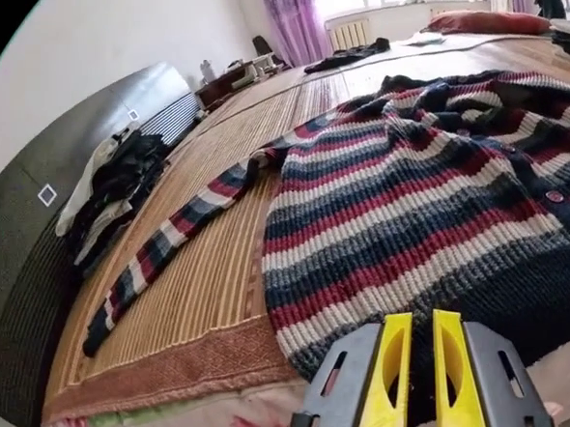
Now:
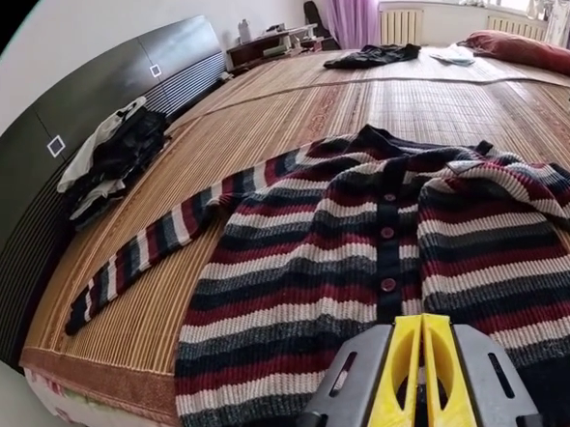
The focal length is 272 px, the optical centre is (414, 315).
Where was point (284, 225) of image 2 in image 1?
[351, 152]
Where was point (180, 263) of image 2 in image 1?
[228, 221]
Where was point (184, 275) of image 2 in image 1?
[239, 226]
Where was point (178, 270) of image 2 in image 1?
[227, 228]
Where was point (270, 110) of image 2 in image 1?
[273, 107]
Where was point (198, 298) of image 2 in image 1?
[276, 226]
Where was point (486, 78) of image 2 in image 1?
[467, 45]
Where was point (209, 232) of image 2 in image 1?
[256, 188]
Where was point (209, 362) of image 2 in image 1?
[312, 274]
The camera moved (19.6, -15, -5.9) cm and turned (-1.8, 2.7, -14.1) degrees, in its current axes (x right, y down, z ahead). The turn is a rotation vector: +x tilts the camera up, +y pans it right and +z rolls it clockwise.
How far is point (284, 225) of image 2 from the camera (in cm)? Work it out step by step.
Same point in image 1: (351, 152)
Lens distortion: too large to triangulate
Estimated depth ≈ 46.5 cm
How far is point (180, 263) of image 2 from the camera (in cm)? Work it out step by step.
Same point in image 1: (228, 221)
Lens distortion: too large to triangulate
Estimated depth ≈ 45.0 cm
